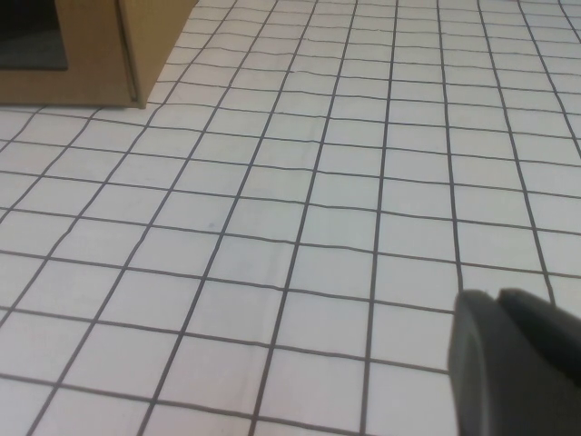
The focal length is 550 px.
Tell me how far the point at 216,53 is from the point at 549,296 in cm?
38.8

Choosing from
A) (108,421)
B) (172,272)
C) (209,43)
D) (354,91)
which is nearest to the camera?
(108,421)

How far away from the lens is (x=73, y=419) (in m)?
0.246

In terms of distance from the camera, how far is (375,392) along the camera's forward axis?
25.4 cm

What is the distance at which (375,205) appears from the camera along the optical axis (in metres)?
0.360

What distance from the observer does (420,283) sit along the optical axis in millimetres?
306

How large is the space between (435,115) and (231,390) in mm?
295

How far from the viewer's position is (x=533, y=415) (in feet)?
0.226

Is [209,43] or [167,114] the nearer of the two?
[167,114]

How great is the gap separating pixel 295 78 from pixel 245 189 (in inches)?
6.81

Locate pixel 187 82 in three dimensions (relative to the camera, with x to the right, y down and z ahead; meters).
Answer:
(-0.087, -0.129, 0.499)

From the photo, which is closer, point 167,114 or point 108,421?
point 108,421

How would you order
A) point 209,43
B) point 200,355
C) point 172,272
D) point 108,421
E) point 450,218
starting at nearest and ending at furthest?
point 108,421, point 200,355, point 172,272, point 450,218, point 209,43

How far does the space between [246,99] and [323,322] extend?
252 mm

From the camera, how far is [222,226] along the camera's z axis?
0.345 metres

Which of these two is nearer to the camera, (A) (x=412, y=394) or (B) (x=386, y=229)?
(A) (x=412, y=394)

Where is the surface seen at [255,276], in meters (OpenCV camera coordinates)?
(-0.016, 0.030, 0.312)

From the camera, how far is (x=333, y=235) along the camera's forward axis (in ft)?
1.109

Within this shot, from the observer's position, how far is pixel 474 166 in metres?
0.393

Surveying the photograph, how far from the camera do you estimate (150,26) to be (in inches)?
18.68

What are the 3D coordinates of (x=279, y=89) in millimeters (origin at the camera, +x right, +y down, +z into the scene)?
(-4, -120, 488)

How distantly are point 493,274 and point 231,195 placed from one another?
17.1cm
